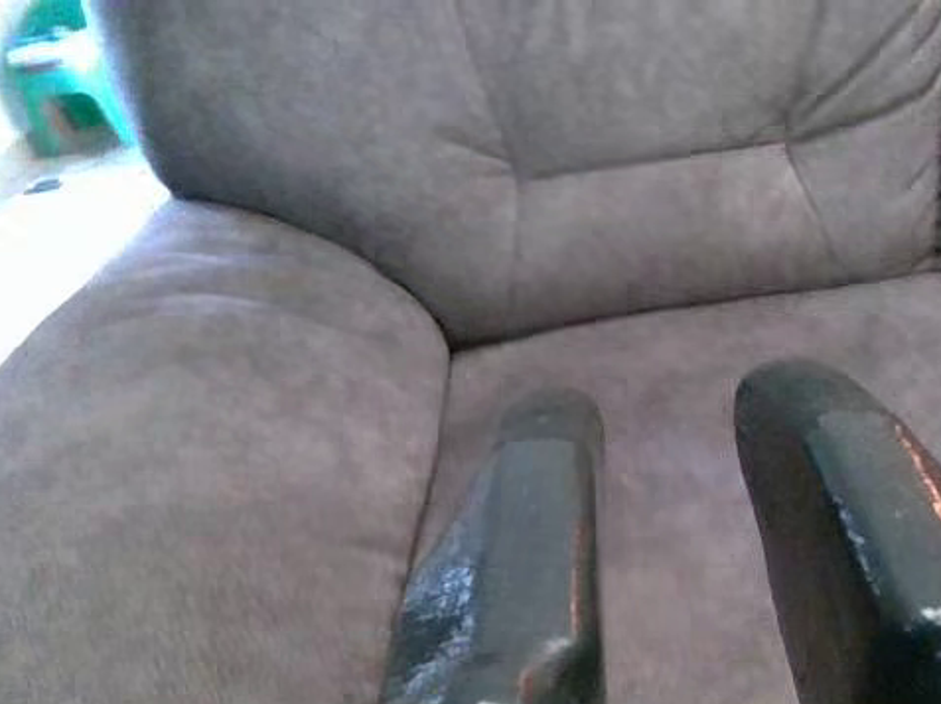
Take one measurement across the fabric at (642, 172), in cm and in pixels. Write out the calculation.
Physical size: about 63.7 cm
Edges: (160, 172), (936, 172)
Size in pixels = 936 - 160 = 776 px
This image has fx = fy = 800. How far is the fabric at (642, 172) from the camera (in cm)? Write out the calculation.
Distance from the camera = focal length * physical size / size in pixels = 800 * 63.7 / 776 = 65.7 cm
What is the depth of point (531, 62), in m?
0.594
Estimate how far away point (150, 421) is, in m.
0.421
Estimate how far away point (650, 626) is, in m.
0.419
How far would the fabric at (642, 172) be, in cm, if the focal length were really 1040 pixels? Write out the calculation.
Distance from the camera = focal length * physical size / size in pixels = 1040 * 63.7 / 776 = 85.4 cm
